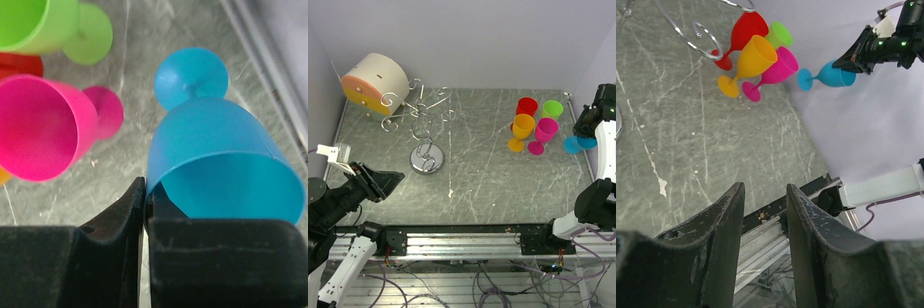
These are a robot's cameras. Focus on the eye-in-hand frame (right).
Give the 3D distance separating the spot at [915, 232] and the spot at [633, 54]. Measure in meters. 0.96 m
what depth is the spot at [633, 54] at
Measure in meters. 0.55 m
Depth-wise, the spot at [863, 172] or the spot at [629, 65]: which comes first? the spot at [629, 65]
the depth at the spot at [915, 232]? Measure in meters. 0.82 m
how far apart the spot at [667, 190] and the spot at [688, 145]
Measure in meters. 0.12 m
Please report the distance between the lens and the spot at [782, 36]. Measure in meters. 0.77 m
